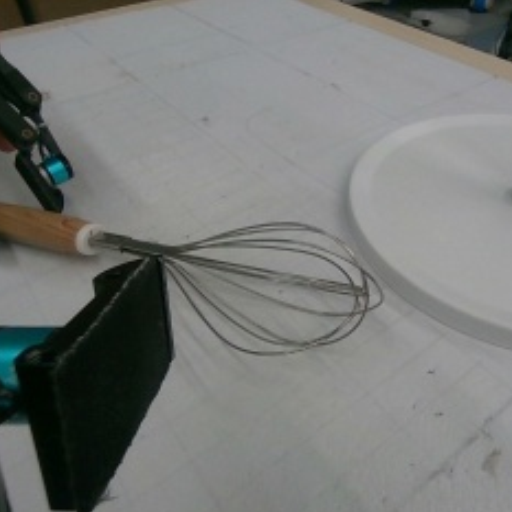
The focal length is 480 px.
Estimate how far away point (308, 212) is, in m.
0.285
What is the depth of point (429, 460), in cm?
17.5
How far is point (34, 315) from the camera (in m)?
0.229
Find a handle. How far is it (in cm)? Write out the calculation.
Location: (60, 234)
Edges: (28, 245), (36, 208)
Size in pixels = sqrt((36 - 28)^2 + (245 - 208)^2) = 38 px
Actual size: about 2.0 cm
Distance from the camera = focal length * actual size / size in pixels = 480 * 2.0 / 38 = 25.3 cm
